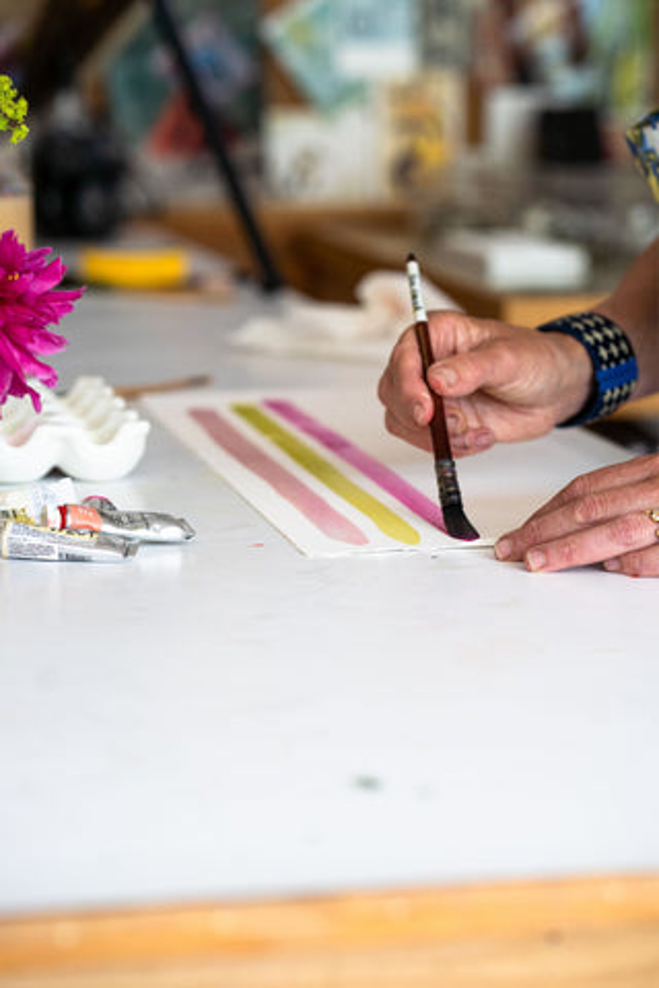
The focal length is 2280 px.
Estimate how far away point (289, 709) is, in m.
0.95
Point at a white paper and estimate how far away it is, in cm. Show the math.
Location: (355, 492)
Endpoints: (149, 410), (622, 455)
Span in the image = √((622 - 149)² + (455 - 410)²) = 475 px
Real span ≈ 26.8 cm
Depth = focal length · real span / span in the image = 2280 · 26.8 / 475 = 128.6 cm
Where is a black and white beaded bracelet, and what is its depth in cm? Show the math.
Location: (604, 363)
Endpoints: (587, 313), (612, 410)
Span in the image = √((612 - 587)² + (410 - 313)²) = 100 px
Real span ≈ 6.0 cm
Depth = focal length · real span / span in the image = 2280 · 6.0 / 100 = 136.8 cm
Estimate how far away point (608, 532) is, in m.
1.10
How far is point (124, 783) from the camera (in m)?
0.89
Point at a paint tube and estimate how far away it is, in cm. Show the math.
Location: (118, 521)
Endpoints: (44, 511), (192, 532)
Span in the image = √((192 - 44)² + (532 - 511)²) = 149 px
Real span ≈ 7.4 cm
Depth = focal length · real span / span in the image = 2280 · 7.4 / 149 = 113.2 cm
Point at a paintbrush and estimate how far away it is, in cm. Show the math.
Location: (439, 422)
Endpoints: (408, 256), (460, 538)
Span in the image = √((460 - 408)² + (538 - 256)²) = 287 px
Real span ≈ 14.9 cm
Depth = focal length · real span / span in the image = 2280 · 14.9 / 287 = 118.4 cm
